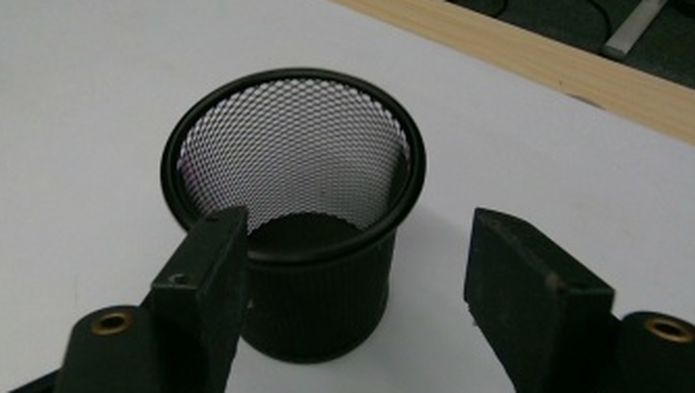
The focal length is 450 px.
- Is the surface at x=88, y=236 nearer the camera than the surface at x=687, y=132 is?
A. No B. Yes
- B
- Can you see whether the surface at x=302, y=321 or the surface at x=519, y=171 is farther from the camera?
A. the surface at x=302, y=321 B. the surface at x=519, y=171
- B
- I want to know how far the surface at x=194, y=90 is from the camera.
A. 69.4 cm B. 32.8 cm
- B
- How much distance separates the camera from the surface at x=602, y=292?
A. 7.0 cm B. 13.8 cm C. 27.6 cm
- A
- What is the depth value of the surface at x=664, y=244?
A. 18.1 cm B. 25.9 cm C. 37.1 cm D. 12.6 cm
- B
